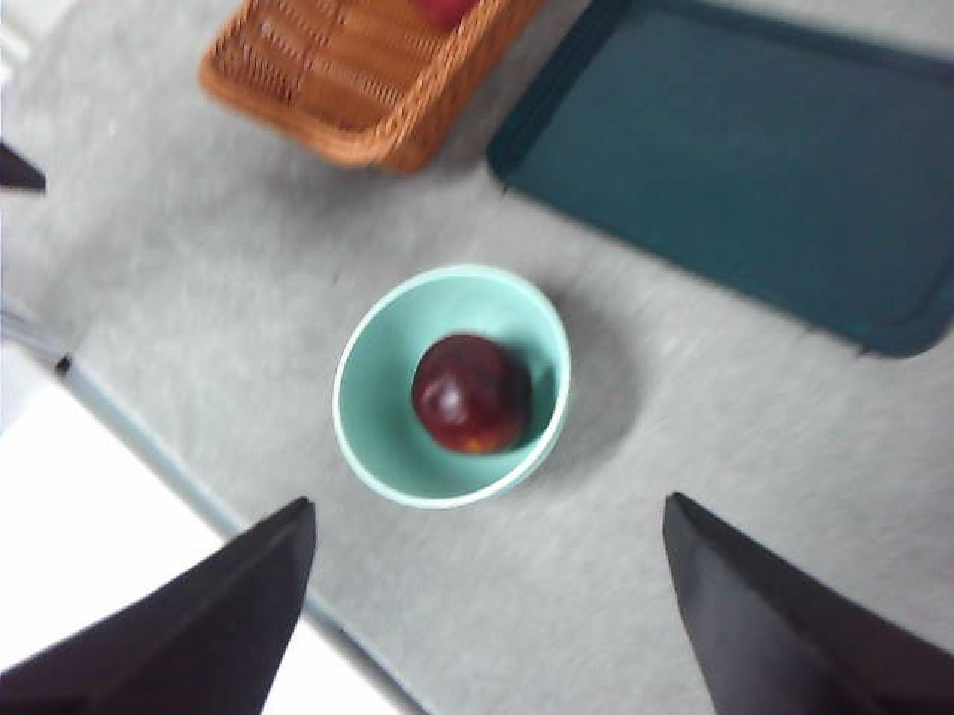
Input: How much must you move, and which ways, to put your fingers on the dark tray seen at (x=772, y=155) (centimeters)?
Output: 15.0 right, 4.2 up, 26.7 forward
Input: How far from the tips of my gripper is the teal bowl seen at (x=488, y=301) (centimeters)?
Output: 22.0
